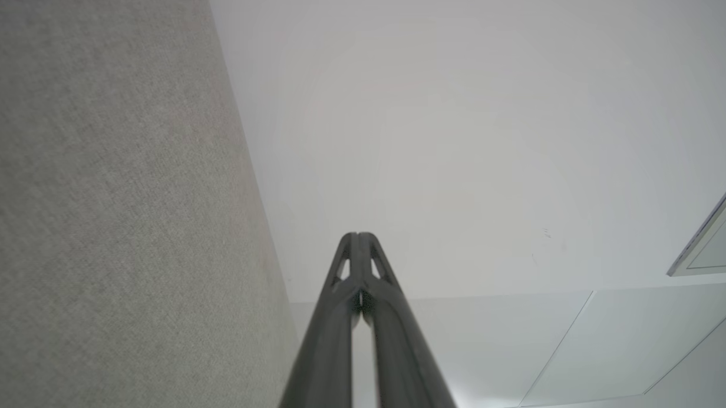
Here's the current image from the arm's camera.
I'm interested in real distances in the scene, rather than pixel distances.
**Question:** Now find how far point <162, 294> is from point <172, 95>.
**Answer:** 14.7 cm

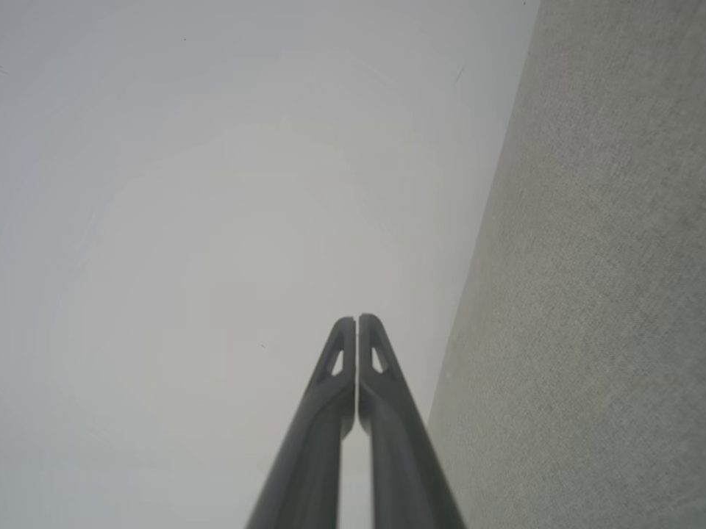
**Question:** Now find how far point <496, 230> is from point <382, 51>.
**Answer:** 29.2 cm

